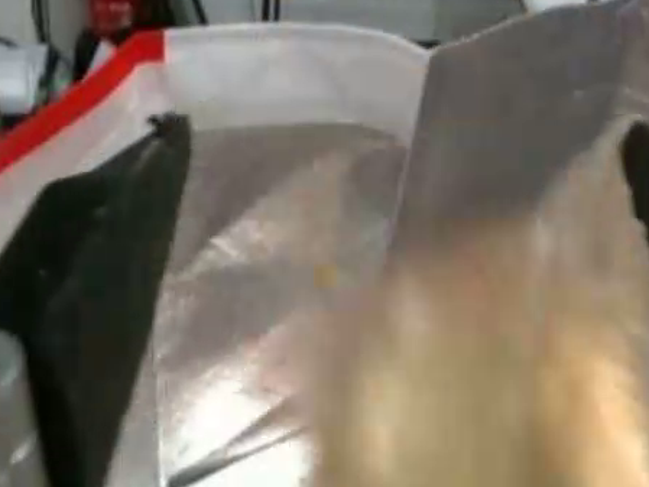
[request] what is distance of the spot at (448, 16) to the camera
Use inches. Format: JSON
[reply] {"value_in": 119.0}
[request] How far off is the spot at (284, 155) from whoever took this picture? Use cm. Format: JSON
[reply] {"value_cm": 26.3}
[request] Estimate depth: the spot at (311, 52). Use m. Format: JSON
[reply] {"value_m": 0.244}
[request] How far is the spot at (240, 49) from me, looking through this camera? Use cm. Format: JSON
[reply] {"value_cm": 23.5}
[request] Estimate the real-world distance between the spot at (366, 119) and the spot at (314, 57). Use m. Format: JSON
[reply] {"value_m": 0.030}
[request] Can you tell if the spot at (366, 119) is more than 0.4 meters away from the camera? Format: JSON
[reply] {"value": false}
